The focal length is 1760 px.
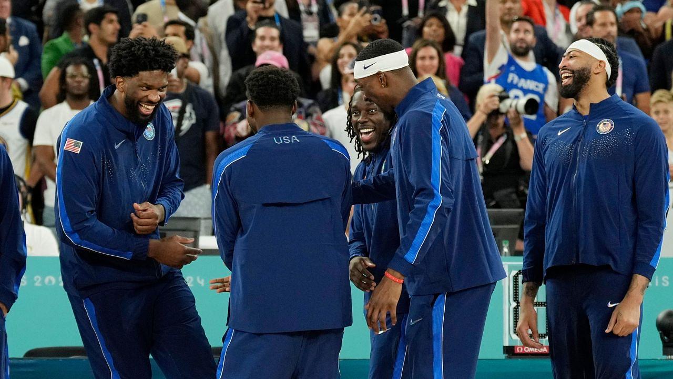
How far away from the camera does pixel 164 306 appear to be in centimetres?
937

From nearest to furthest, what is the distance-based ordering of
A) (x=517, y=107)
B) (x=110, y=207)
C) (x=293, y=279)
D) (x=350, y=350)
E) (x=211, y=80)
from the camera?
(x=293, y=279)
(x=110, y=207)
(x=350, y=350)
(x=517, y=107)
(x=211, y=80)

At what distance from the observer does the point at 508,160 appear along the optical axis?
16375 millimetres

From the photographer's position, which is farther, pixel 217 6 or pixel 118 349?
pixel 217 6

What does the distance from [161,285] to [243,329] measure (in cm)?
189

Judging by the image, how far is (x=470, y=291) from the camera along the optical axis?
26.7 ft

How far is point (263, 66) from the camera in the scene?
830 centimetres

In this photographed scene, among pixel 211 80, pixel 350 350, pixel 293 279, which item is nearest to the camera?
pixel 293 279

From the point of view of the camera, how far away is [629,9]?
21.0 m

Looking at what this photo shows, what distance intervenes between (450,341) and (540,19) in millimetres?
12699

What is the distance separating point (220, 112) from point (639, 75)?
4.49 meters

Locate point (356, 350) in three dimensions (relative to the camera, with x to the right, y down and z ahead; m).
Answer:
(0.15, 1.17, 12.83)

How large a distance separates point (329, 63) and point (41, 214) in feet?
11.9

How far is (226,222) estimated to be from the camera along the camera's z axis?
7.94 meters

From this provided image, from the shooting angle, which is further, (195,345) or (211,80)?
(211,80)

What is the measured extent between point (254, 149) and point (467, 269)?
115cm

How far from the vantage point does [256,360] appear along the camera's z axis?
7.66 metres

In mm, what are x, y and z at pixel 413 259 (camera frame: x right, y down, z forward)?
(339, 309, 7750)

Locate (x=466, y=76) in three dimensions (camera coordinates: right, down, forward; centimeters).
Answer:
(139, -121, 1883)

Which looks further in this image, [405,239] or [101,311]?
[101,311]

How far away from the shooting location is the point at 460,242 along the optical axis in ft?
26.7

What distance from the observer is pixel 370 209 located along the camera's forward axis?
947 centimetres

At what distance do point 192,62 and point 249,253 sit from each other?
11.1 metres
